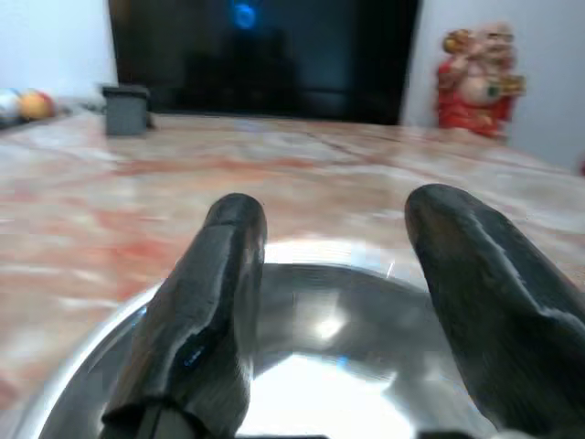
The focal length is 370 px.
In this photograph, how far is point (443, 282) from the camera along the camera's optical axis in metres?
0.08

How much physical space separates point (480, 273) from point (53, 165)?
1.686 ft

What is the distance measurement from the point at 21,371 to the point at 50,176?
0.31m

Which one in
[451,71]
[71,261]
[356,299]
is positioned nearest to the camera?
[356,299]

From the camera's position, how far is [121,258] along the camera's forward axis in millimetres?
265

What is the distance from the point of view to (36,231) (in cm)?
29.5

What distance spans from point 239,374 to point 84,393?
0.243ft

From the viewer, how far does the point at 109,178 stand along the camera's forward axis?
416mm

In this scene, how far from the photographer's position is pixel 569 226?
1.182 ft

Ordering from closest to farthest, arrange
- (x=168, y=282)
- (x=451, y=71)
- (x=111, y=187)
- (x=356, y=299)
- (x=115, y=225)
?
(x=168, y=282) → (x=356, y=299) → (x=115, y=225) → (x=111, y=187) → (x=451, y=71)

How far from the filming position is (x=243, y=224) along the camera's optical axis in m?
0.08

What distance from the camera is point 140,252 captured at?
273mm

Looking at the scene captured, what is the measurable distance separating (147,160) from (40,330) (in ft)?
1.07

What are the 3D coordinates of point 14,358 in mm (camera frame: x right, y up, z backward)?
(-133, -70, -178)

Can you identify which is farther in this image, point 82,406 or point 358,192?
point 358,192

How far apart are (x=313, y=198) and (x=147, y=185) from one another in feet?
0.60

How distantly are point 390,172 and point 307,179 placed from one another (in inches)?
5.10

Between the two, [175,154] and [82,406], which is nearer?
[82,406]

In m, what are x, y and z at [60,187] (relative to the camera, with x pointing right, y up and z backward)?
(-0.240, 0.028, -0.386)

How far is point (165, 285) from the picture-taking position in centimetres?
6.2

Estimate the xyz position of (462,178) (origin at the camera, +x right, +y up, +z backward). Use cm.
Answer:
(23.6, 4.9, -49.3)

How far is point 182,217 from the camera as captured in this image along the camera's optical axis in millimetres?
331

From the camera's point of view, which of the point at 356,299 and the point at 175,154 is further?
the point at 175,154
